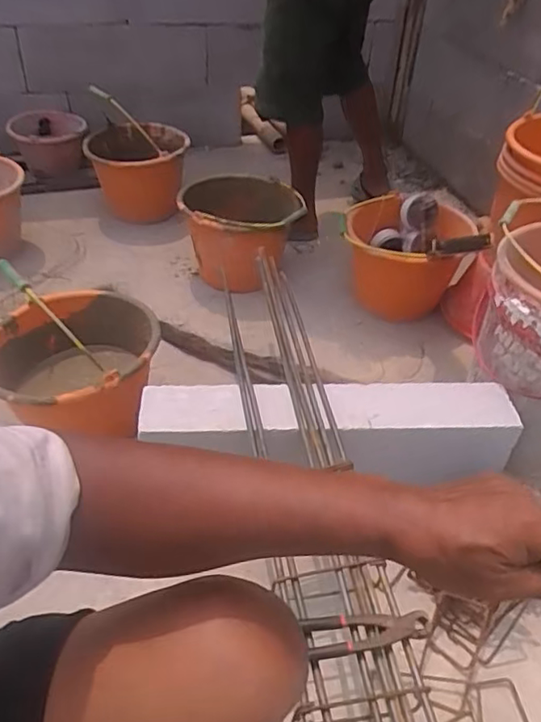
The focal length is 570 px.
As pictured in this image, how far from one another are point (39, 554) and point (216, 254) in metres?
1.374

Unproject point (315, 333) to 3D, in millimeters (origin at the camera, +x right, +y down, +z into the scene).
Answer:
(119, -72, 1526)

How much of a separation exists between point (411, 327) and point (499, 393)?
1.979 feet

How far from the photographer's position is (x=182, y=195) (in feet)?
5.705

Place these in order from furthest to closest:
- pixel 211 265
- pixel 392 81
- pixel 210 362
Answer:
pixel 392 81, pixel 211 265, pixel 210 362

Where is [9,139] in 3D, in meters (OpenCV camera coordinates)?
(-1.074, -0.912, 2.358)

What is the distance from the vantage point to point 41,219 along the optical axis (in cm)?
230.5

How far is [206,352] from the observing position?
147.3 centimetres

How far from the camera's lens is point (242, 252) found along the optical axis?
1.574 m

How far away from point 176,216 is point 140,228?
0.496ft

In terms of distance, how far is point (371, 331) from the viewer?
1536mm

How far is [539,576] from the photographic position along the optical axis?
32.9 centimetres

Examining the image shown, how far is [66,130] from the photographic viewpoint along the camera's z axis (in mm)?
2367

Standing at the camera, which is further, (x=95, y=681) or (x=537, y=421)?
(x=537, y=421)

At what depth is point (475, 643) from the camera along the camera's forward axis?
900 mm

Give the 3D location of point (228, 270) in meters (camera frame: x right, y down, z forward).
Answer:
(-0.123, -0.264, 1.668)

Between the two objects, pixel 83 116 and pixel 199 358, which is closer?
pixel 199 358

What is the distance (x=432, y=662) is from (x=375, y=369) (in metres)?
0.693

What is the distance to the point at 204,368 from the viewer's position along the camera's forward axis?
1.435 m

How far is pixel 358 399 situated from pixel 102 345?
598 millimetres

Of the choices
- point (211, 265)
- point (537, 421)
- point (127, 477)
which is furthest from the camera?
point (211, 265)

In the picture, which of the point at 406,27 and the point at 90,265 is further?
the point at 406,27

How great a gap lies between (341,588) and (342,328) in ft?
2.893
